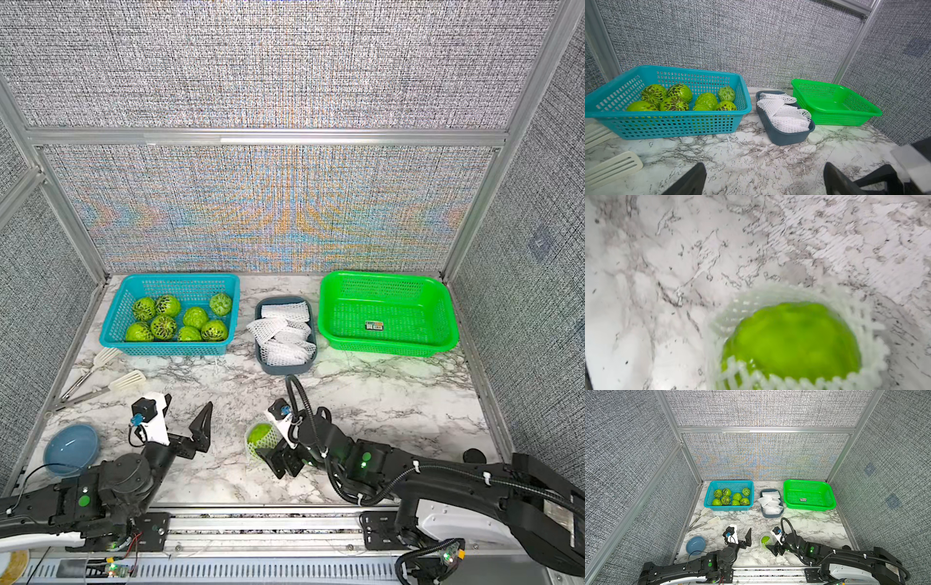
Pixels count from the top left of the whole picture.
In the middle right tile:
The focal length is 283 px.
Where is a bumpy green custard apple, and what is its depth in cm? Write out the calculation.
Location: (791, 340)
Edges: (733, 332), (858, 349)
Size in the image = √((858 − 733)² + (349 − 332)²) = 126 px
True size ≈ 6.3 cm
Depth = focal length × true size / size in the image = 283 × 6.3 / 126 = 14.1 cm
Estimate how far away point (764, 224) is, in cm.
26.5
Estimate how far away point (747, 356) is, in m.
0.131
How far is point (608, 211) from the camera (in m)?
0.296
